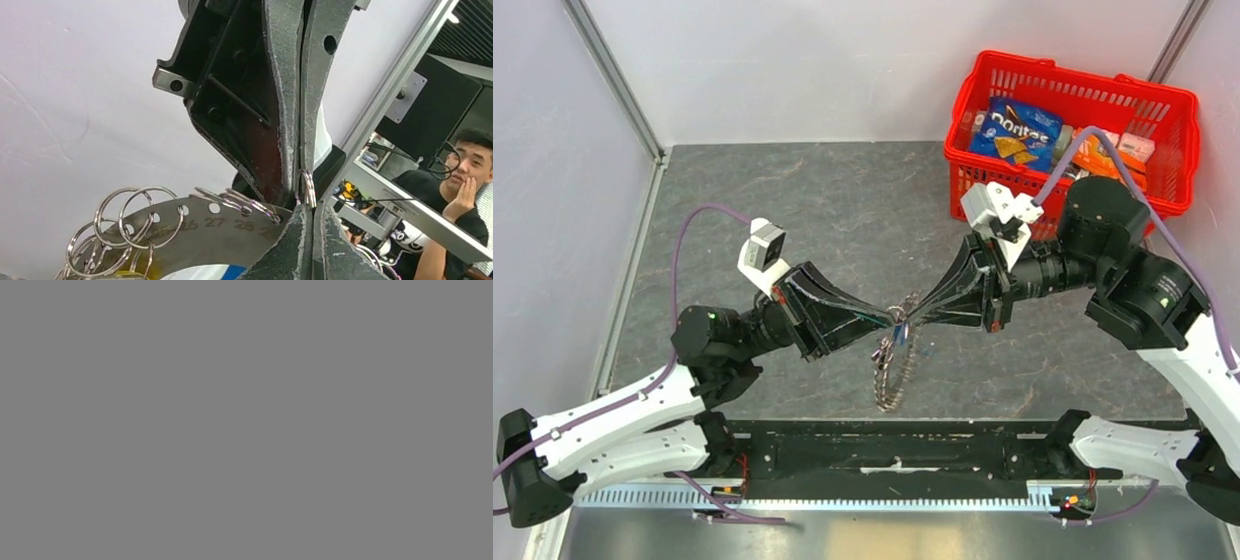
**Compute the depth of the surface at column 314, row 66 in camera coordinates.
a. 32 cm
b. 19 cm**
b.

**For this image, determine the depth of the surface at column 223, row 52.
a. 21 cm
b. 13 cm**
a.

**How far is the surface at column 29, row 208 from where the picture was taken?
a. 75 cm
b. 50 cm
c. 113 cm
d. 169 cm**
a.

**The surface at column 376, row 224 is how far from the camera?
a. 203 cm
b. 94 cm
c. 438 cm
d. 44 cm**
b.

**Does the surface at column 193, row 65 fall at a range of less than 31 cm from the camera?
a. Yes
b. No**
a.

**Please identify which of the surface at column 1, row 115 and the surface at column 492, row 10 is nearest the camera.
a. the surface at column 492, row 10
b. the surface at column 1, row 115**
b.

**Kindly provide the distance between the surface at column 314, row 66 and the surface at column 223, row 52.
a. 5 cm
b. 1 cm
c. 3 cm
d. 2 cm**
a.

**How far do you reckon the surface at column 193, row 65 is from the surface at column 376, row 224?
a. 39 cm
b. 81 cm**
b.

